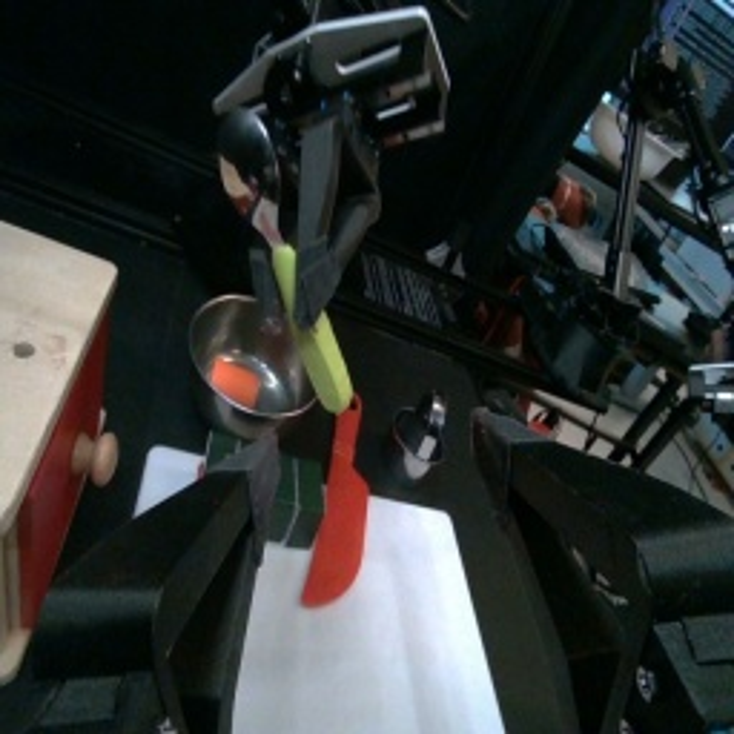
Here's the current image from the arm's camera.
point (136, 437) to the metal dish located at (242, 359) straight line: 110 millimetres
depth at point (597, 348): 664 millimetres
camera depth of the metal dish located at (242, 359): 420 millimetres
estimated 3D distance, point (474, 623) to point (222, 248): 374 millimetres
